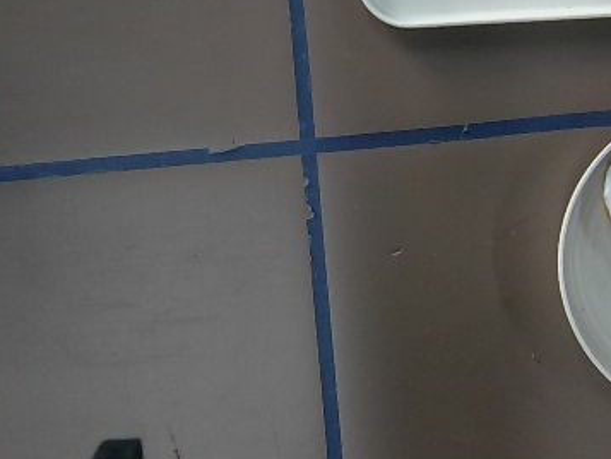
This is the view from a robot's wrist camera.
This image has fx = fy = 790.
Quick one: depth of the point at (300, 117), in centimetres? 50.3 centimeters
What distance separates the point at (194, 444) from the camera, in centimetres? 52.8 centimeters
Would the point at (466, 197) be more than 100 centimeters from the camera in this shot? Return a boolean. false
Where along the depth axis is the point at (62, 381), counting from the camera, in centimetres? 52.7 centimeters
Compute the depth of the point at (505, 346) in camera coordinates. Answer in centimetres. 51.4 centimeters
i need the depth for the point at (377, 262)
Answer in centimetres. 51.1 centimeters
